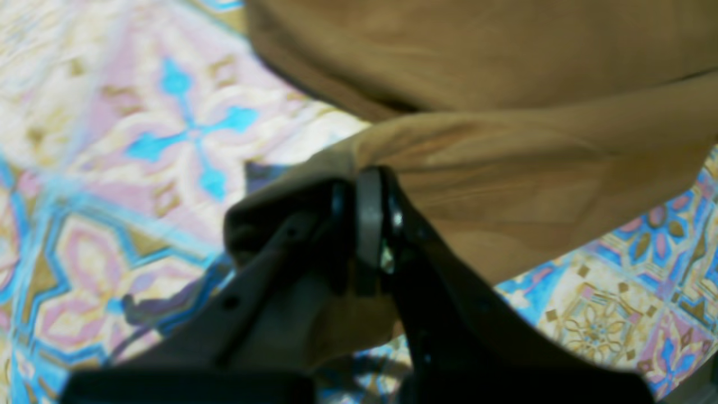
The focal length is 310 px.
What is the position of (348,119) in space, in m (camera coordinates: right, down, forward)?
(-0.008, -0.042, 0.151)

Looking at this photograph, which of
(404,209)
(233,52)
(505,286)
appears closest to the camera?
(404,209)

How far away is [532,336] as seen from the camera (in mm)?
56

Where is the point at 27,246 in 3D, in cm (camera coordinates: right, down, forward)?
(-15.2, 1.9, 13.4)

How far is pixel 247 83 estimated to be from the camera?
0.14 meters

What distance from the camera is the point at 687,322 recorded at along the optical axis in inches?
8.28

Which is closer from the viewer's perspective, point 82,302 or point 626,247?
point 82,302

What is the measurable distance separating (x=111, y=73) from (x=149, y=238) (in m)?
0.07

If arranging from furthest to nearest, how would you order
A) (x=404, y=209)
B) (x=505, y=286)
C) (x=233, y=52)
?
(x=505, y=286), (x=233, y=52), (x=404, y=209)

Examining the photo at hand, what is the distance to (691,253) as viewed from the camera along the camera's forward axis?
20.3cm

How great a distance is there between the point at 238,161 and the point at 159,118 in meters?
0.04

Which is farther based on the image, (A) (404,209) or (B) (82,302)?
(B) (82,302)

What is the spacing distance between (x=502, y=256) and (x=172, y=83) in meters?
0.18

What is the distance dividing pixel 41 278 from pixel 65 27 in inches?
4.38

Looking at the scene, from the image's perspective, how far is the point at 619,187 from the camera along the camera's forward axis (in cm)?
16.2

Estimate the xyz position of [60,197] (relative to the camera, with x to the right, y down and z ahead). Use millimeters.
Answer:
(-136, -3, 134)

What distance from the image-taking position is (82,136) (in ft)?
0.43

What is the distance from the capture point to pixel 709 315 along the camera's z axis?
21.3 cm

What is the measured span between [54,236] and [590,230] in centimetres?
26.5

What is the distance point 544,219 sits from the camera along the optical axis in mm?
159

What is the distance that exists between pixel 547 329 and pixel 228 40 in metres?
0.24

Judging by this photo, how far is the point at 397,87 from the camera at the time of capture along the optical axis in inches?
5.49

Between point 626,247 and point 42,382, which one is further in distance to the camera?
point 626,247
